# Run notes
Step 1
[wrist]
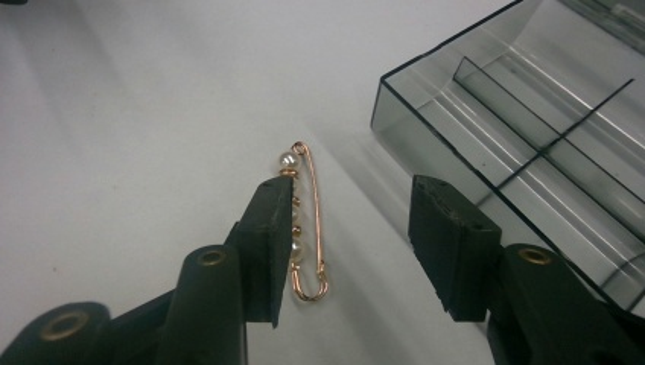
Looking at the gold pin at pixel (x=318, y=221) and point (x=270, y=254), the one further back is the gold pin at pixel (x=318, y=221).
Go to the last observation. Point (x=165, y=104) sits 184 millimeters from the camera.
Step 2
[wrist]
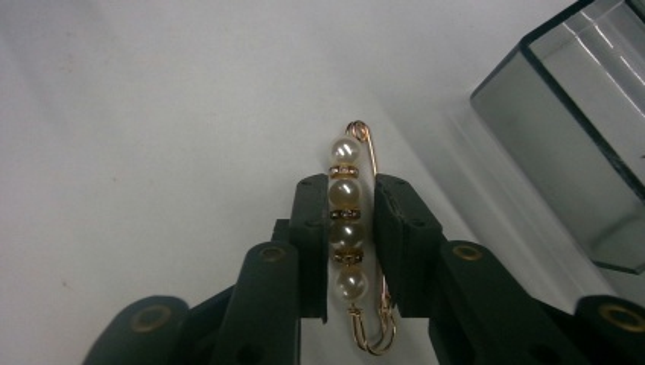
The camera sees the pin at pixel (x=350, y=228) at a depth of 90 millimeters.
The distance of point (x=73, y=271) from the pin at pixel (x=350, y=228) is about 105 millimeters.
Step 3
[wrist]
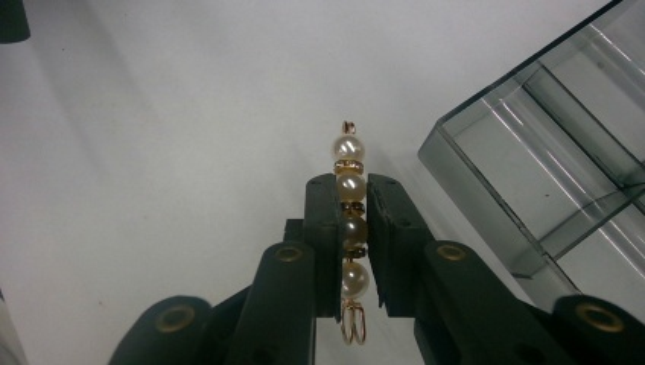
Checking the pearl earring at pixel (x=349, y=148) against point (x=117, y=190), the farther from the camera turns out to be point (x=117, y=190).
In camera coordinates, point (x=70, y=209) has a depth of 159 millimeters.
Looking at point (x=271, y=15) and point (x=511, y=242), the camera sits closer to point (x=511, y=242).
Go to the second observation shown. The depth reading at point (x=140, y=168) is 123 millimeters.
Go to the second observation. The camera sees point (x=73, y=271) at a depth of 120 millimeters.
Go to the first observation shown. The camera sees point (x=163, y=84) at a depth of 190 millimeters.
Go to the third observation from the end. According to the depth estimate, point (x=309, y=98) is 188 millimeters from the camera.
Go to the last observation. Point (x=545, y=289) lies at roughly 118 millimeters from the camera.
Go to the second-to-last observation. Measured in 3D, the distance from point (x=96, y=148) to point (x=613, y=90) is 186 millimeters.
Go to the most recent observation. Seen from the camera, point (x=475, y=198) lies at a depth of 124 millimeters.
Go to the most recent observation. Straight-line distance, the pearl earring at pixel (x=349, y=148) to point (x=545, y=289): 90 millimeters.
